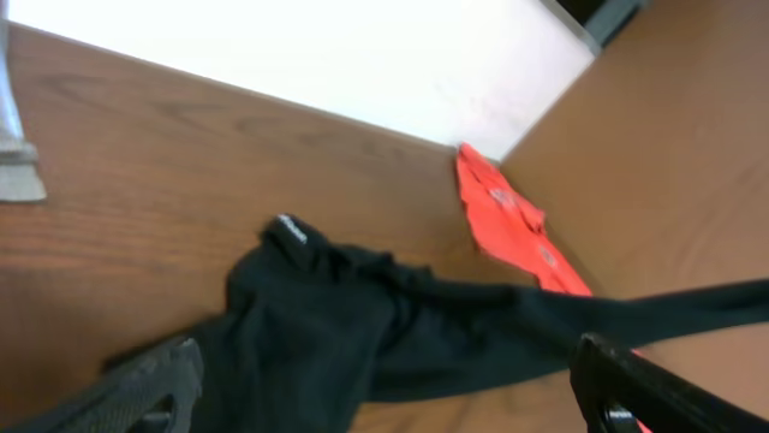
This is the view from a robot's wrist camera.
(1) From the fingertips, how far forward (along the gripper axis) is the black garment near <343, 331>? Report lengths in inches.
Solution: Something like 8.9 inches.
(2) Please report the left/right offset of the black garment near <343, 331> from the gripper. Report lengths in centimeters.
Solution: Approximately 4.4 centimeters left.
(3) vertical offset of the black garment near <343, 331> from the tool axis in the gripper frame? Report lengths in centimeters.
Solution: You'd move 19.9 centimeters down.
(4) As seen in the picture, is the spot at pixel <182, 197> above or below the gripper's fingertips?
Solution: The spot at pixel <182, 197> appears above the gripper's fingertips in the picture.
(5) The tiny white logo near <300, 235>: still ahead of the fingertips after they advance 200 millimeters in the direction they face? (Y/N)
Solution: Y.
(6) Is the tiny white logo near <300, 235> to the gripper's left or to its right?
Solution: Should be left.
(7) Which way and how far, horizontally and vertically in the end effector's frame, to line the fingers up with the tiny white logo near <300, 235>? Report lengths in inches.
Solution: Shift 3.8 inches left and 5.4 inches down.
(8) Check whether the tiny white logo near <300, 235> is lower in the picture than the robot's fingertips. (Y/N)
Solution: N.
